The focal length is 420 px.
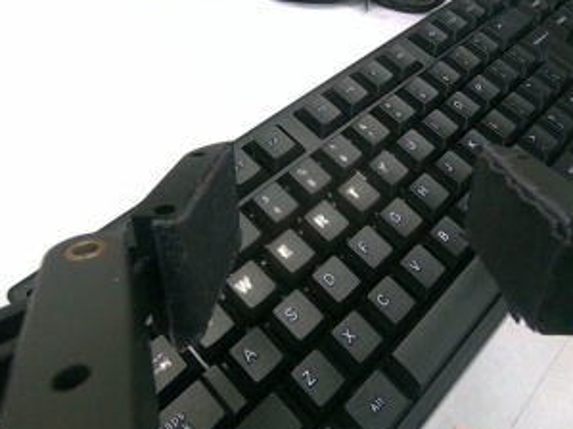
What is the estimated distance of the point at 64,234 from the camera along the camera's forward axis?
6.88 inches

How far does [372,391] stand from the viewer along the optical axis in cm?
13.3

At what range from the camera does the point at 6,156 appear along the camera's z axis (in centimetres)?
19.2

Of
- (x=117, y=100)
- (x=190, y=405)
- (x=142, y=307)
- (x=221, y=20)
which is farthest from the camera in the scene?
(x=221, y=20)

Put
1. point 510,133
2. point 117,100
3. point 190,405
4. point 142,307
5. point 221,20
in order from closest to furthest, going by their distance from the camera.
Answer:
point 142,307, point 190,405, point 510,133, point 117,100, point 221,20

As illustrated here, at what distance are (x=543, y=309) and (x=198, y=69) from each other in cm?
20.1

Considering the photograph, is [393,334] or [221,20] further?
[221,20]

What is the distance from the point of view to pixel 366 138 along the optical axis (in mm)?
179

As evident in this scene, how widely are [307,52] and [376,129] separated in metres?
0.082

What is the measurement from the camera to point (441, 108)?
192 millimetres

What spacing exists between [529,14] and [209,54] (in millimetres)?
190

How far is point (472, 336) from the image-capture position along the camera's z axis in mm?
147

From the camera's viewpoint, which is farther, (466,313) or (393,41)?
(393,41)

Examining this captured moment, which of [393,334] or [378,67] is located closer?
[393,334]

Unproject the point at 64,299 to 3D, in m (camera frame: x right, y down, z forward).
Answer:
(-0.034, 0.013, 0.067)

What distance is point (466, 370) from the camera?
6.05 inches

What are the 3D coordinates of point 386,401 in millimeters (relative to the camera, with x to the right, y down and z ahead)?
(32, 61, 132)

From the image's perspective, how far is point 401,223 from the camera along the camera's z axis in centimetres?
16.1

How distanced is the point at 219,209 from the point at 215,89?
13.7cm

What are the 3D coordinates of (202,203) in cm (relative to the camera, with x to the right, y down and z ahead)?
(-1.7, -0.2, 8.8)

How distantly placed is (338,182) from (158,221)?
106 millimetres

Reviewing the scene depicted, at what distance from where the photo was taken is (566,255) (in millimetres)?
71

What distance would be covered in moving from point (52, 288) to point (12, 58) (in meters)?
0.203
